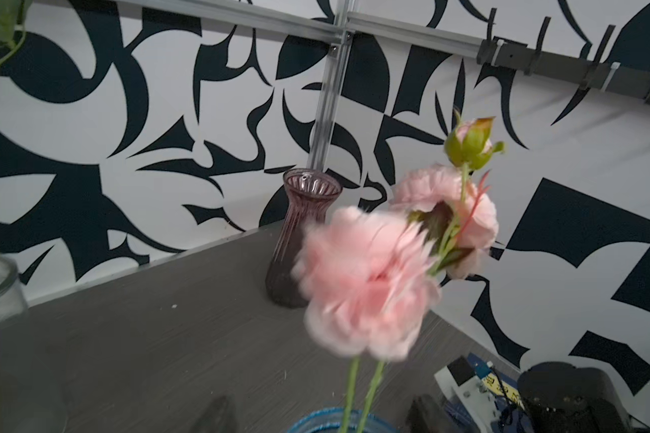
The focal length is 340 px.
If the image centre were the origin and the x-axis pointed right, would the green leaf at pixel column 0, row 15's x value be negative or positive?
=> Negative
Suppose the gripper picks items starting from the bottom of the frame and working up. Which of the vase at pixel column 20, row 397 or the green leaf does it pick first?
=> The vase
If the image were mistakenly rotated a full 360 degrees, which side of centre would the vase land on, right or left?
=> Left
